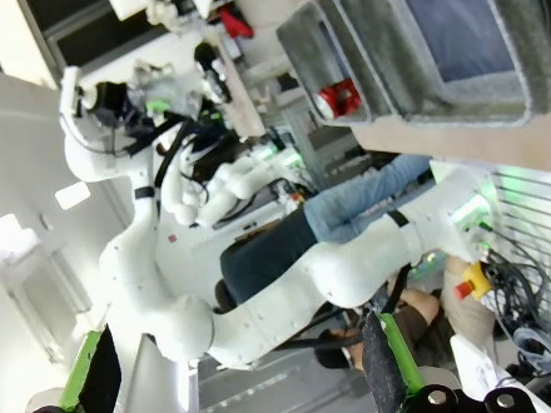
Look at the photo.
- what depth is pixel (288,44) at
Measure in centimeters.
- around 91 centimeters
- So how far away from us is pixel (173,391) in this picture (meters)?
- around 4.11 meters
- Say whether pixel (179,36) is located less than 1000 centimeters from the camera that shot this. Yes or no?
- yes
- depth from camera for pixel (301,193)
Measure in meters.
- around 2.59 meters
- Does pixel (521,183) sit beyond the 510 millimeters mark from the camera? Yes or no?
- yes
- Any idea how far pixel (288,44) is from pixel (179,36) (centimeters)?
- around 557 centimeters
